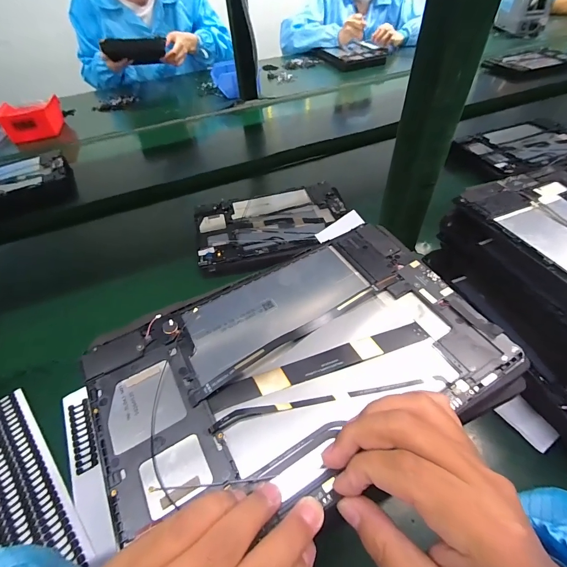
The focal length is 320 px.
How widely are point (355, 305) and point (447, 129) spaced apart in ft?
0.769

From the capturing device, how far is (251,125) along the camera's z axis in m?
0.965

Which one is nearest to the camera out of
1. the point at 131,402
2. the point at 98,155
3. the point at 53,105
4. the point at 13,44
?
the point at 131,402

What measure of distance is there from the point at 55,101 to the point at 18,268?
0.474m

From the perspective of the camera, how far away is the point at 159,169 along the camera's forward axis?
1.095m

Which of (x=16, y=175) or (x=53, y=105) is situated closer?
(x=16, y=175)

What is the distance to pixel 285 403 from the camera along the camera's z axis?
185 millimetres

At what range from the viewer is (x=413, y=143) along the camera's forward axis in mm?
338

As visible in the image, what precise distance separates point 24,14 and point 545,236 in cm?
237.6

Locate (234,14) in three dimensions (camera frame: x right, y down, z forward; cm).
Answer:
(-11.4, -63.2, 75.1)

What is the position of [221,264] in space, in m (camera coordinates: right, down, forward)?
(-0.089, -0.027, 0.458)

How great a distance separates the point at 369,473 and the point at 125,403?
0.140 metres

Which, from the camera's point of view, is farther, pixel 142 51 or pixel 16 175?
pixel 142 51

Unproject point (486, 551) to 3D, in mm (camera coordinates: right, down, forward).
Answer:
(72, 95, 113)

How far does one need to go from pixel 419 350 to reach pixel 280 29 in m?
1.452

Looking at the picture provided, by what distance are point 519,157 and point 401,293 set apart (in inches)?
22.19

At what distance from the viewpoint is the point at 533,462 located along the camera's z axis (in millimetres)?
288

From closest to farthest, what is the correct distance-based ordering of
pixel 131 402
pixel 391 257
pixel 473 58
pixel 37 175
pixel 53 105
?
pixel 131 402 < pixel 391 257 < pixel 473 58 < pixel 37 175 < pixel 53 105

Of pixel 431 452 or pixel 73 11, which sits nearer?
pixel 431 452

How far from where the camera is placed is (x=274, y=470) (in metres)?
0.164

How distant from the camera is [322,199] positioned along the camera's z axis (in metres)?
0.541

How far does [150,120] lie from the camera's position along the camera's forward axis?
1062mm

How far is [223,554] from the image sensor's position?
0.378ft
